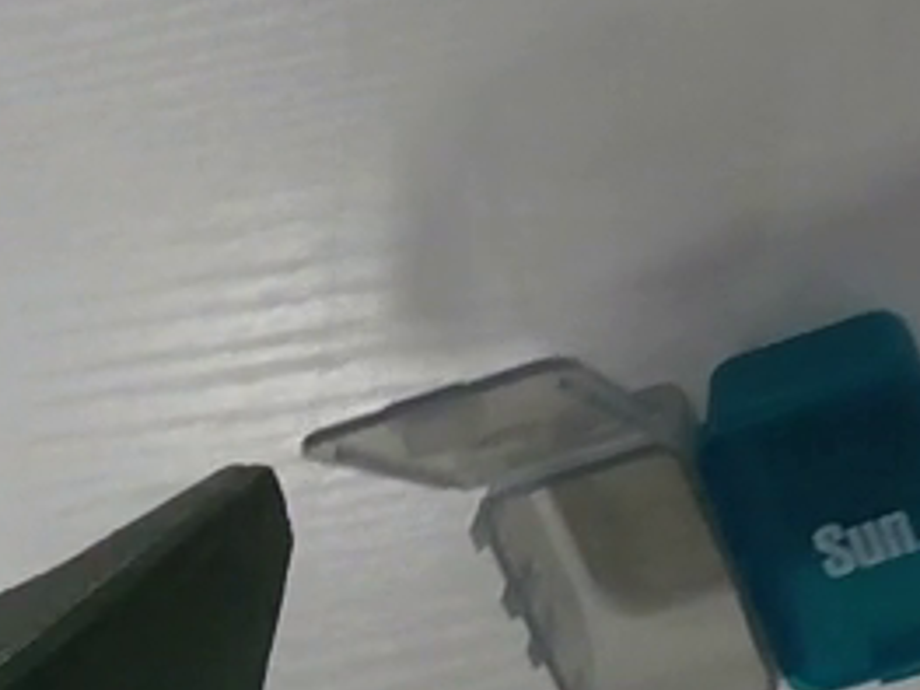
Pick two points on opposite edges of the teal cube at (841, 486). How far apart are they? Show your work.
True span ≈ 4.5 cm
Edges: (792, 336), (906, 679)
Apparent span = √((906 − 792)² + (679 − 336)²) = 361 px
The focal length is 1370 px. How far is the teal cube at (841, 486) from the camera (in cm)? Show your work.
Distance = focal length × true span / apparent span = 1370 × 4.5 / 361 = 17.1 cm
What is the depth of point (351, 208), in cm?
17.2
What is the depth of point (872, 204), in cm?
16.8
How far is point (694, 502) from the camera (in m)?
0.16
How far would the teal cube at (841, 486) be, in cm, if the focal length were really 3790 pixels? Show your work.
Distance = focal length × true span / apparent span = 3790 × 4.5 / 361 = 47.2 cm
